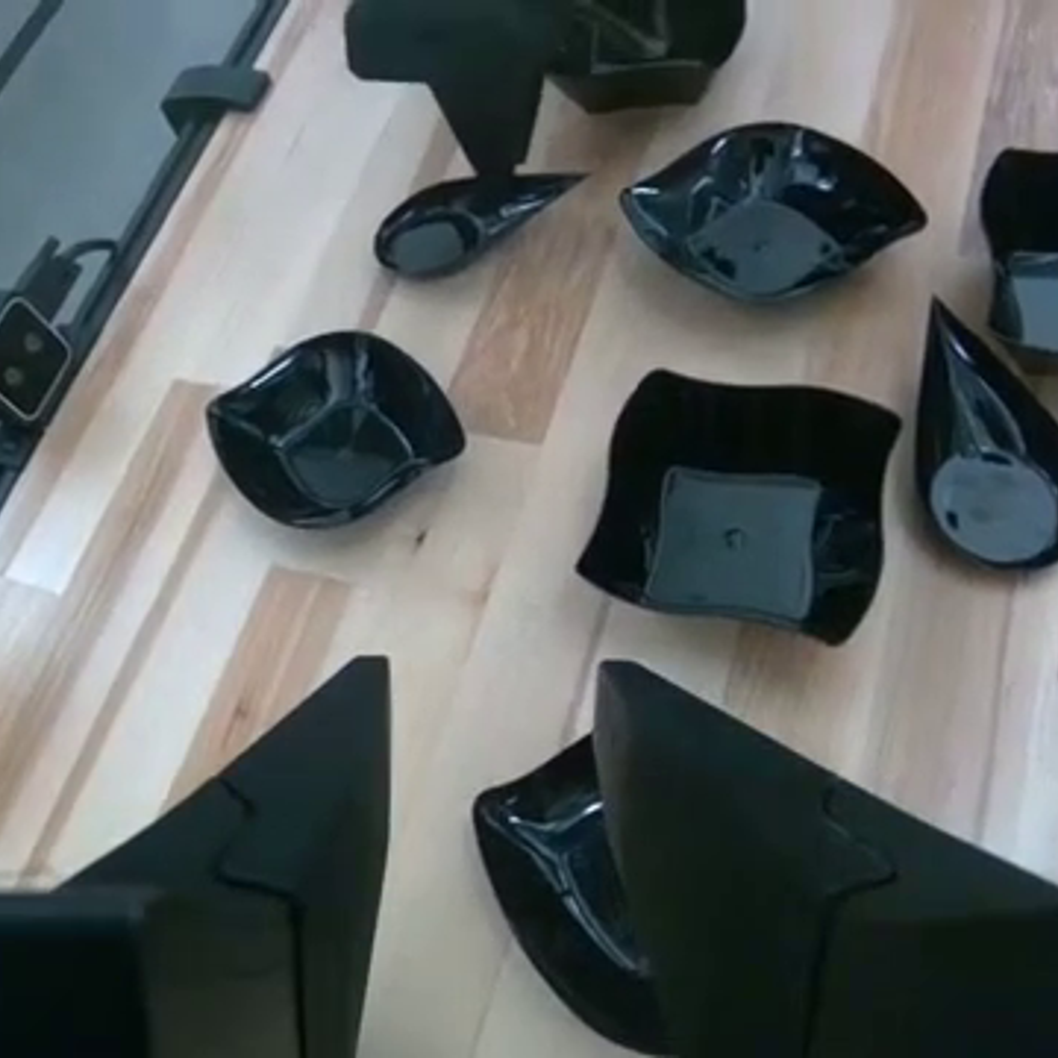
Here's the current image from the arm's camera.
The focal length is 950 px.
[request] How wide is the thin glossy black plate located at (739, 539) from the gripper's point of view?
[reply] 8.8 centimetres
